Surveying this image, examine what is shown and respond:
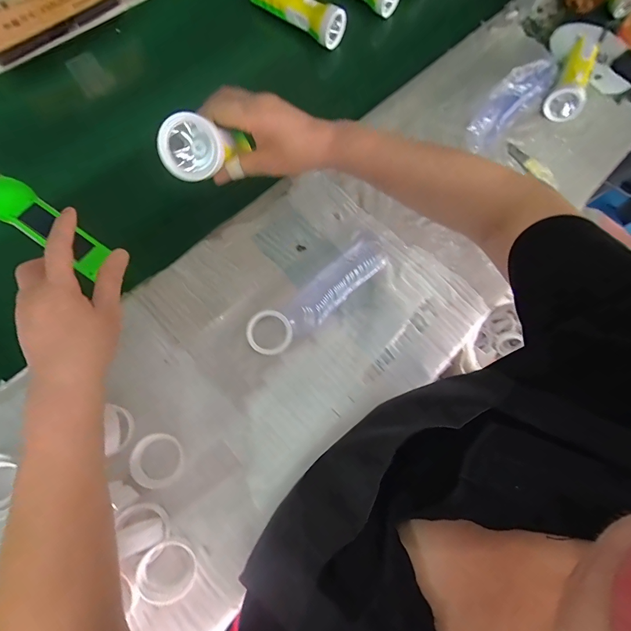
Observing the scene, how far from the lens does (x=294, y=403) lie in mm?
410

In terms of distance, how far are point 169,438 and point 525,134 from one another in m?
0.66

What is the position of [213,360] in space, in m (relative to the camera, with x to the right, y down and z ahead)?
(-0.121, 0.053, 0.415)

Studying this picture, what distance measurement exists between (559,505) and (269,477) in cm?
28.3

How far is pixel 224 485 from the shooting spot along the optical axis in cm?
37.6

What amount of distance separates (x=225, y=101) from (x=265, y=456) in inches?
14.08

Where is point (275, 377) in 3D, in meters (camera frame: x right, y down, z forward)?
(-0.047, 0.074, 0.416)

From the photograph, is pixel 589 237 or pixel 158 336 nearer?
pixel 589 237

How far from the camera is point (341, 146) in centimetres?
33.9

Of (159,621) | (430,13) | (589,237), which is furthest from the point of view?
(430,13)

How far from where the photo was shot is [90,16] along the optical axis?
18.82 inches

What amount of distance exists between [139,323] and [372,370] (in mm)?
284

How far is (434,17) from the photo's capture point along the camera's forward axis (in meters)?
0.58

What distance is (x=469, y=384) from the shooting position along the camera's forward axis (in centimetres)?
28.6

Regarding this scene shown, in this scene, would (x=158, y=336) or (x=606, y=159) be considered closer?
(x=158, y=336)

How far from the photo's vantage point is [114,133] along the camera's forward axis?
0.58 m

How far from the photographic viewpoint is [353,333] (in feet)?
1.46

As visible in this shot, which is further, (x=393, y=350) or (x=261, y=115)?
(x=393, y=350)

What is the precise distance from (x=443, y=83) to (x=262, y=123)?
0.36 m

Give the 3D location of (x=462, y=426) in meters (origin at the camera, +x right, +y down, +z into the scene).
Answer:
(0.100, 0.076, 0.238)

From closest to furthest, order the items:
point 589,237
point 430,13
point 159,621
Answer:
point 589,237
point 159,621
point 430,13

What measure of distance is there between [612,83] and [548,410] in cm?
58.3

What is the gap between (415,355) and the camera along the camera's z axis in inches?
17.42
